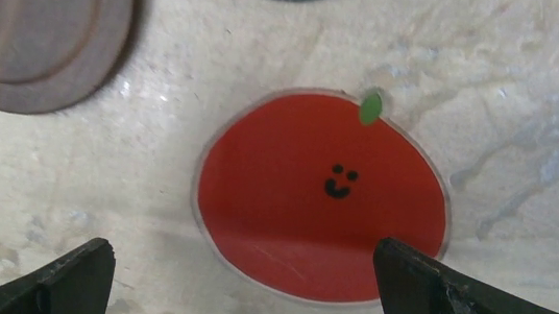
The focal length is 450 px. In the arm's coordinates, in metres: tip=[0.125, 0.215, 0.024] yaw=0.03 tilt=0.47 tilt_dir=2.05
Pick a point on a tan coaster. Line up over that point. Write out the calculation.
Tan coaster: at (4, 15)
Going straight down, the gripper lands at: (253, 223)
Error right in the picture ≈ -0.073 m
Error up in the picture ≈ 0.070 m
Picture right, in the arm's axes = (cos(yaw), sin(yaw)) = (cos(0.03), sin(0.03)) = (1.000, 0.030)
Picture up, in the arm's axes = (-sin(yaw), cos(yaw)) = (-0.030, 1.000)
Move = error right × picture right + error up × picture up = -0.073 × (1.000, 0.030) + 0.070 × (-0.030, 1.000) = (-0.075, 0.068) m
New position = tip + move = (0.125, 0.215) + (-0.075, 0.068) = (0.050, 0.283) m
Length of the move = √((-0.075)² + 0.068²) = 0.101 m
Lined up to begin with (within 0.02 m)? 0.101 ≥ 0.02, so no
